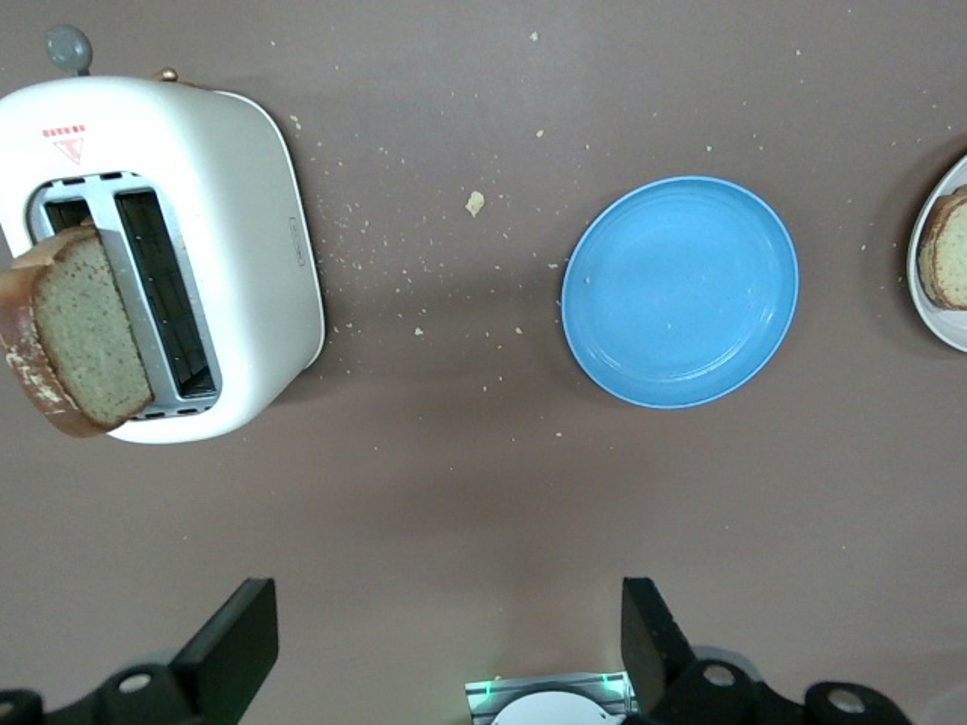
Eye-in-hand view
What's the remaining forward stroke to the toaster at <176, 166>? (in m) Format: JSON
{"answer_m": 0.175}
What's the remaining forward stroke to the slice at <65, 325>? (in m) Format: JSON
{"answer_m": 0.145}
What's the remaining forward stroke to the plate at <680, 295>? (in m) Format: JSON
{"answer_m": 0.353}
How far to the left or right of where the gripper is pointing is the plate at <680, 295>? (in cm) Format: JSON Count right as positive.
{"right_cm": 17.6}
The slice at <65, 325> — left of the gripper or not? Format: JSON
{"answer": true}
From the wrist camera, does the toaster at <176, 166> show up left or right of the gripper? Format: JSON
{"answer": "left"}
